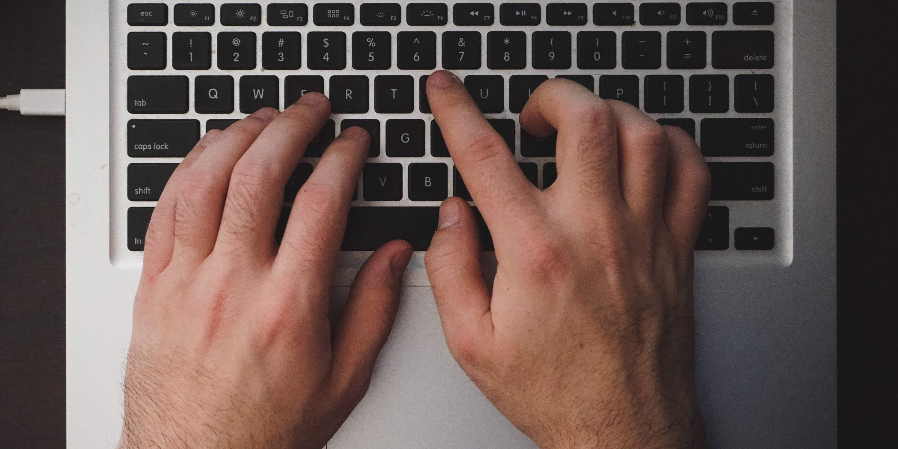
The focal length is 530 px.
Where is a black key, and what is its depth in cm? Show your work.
Pixel: (737, 136)
Edge pixels: (701, 136), (772, 137)
Size in pixels = √((772 - 701)² + (137 - 136)²) = 71 px
True size ≈ 3.1 cm
Depth = focal length × true size / size in pixels = 530 × 3.1 / 71 = 23.1 cm
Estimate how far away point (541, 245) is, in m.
0.206
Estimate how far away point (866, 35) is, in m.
0.262
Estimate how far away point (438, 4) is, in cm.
22.5
